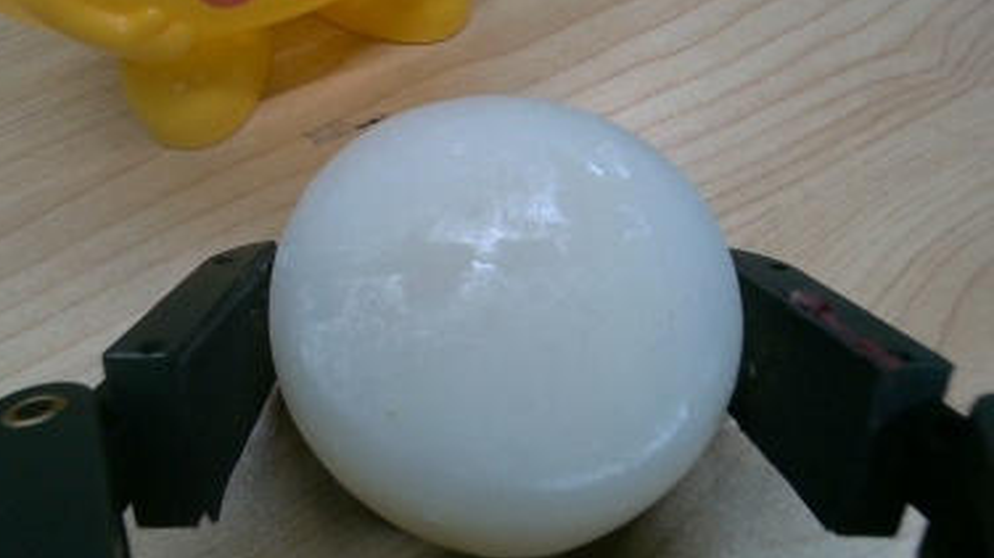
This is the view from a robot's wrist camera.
I'm curious how wide the white ball is.
(A) 41 millimeters
(B) 93 millimeters
(C) 62 millimeters
(C)
Camera distance of the white ball?
(A) 40 millimeters
(B) 71 millimeters
(B)
